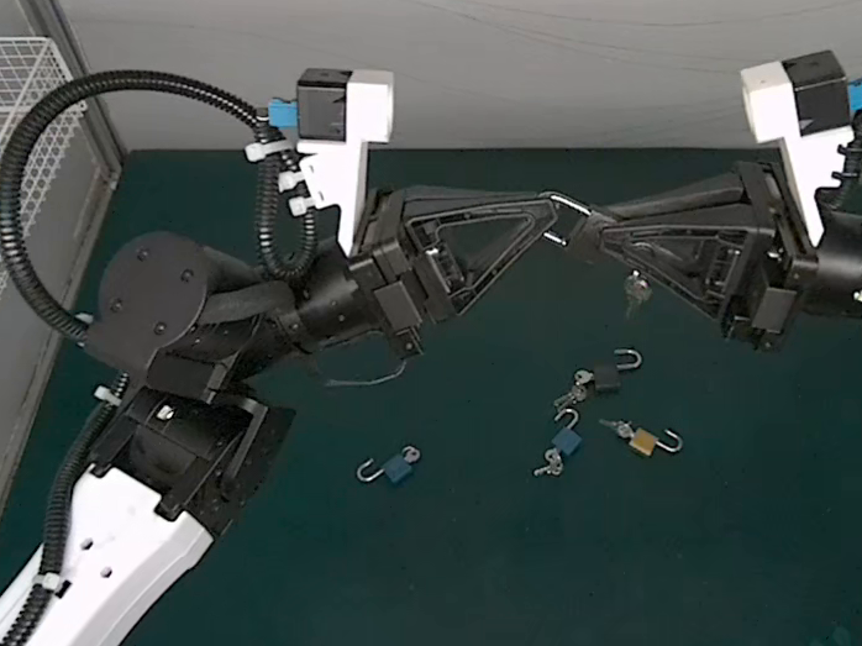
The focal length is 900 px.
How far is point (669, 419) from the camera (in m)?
0.99
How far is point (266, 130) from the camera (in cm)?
46.1
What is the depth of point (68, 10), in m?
1.08
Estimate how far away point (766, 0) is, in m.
1.09
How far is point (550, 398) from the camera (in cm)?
98.8
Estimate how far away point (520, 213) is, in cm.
48.1
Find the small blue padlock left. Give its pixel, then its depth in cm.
(368, 471), 93.9 cm
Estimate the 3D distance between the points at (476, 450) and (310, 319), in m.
0.51
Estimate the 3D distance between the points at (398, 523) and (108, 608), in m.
0.52
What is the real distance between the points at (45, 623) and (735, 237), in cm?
38.1
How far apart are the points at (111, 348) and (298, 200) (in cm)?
11.6
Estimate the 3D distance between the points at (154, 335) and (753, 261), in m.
0.30
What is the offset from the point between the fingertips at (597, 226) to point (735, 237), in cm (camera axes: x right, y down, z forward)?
6.8, 0.6, -3.3
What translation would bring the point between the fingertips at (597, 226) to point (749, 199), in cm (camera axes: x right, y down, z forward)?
7.9, -1.4, -1.7
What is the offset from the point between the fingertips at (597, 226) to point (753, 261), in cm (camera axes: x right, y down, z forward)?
7.9, 1.8, -2.7
